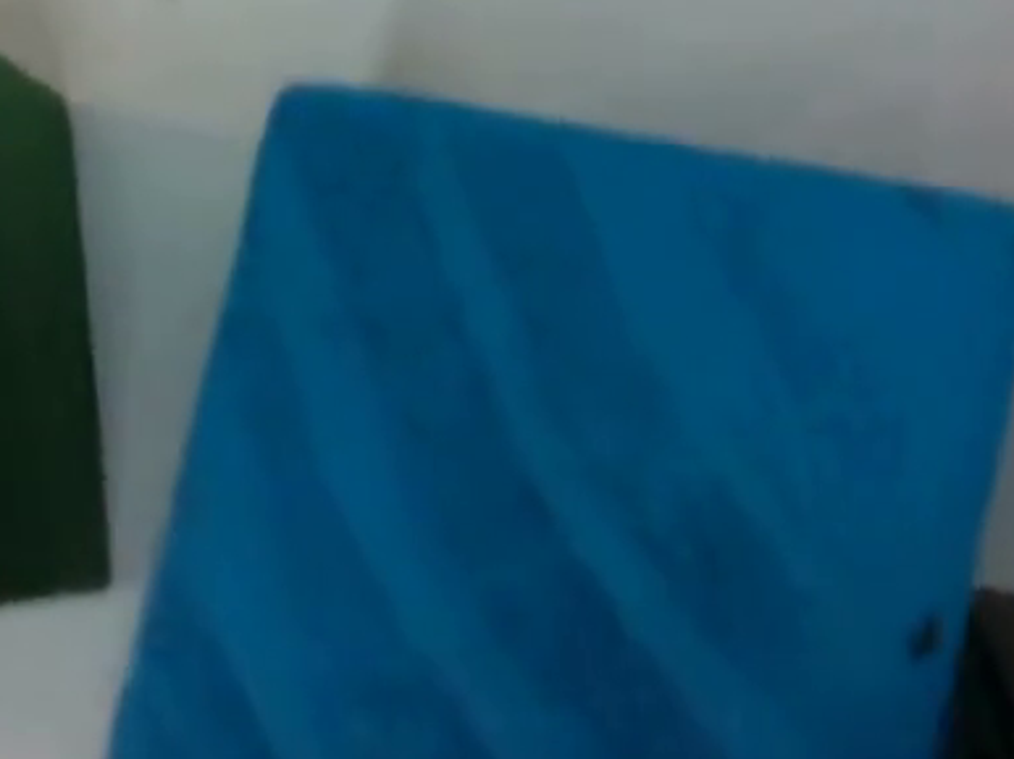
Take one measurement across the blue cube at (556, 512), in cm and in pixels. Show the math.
True size ≈ 4.9 cm
Endpoints: (187, 447), (971, 586)
Size in the image = √((971 − 187)² + (586 − 447)²) = 796 px
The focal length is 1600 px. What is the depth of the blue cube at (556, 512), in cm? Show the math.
Depth = focal length × true size / size in the image = 1600 × 4.9 / 796 = 9.8 cm
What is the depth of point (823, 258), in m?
0.100
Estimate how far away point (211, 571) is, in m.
0.102
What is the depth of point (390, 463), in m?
0.100
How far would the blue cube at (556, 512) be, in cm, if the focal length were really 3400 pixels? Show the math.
Depth = focal length × true size / size in the image = 3400 × 4.9 / 796 = 20.9 cm
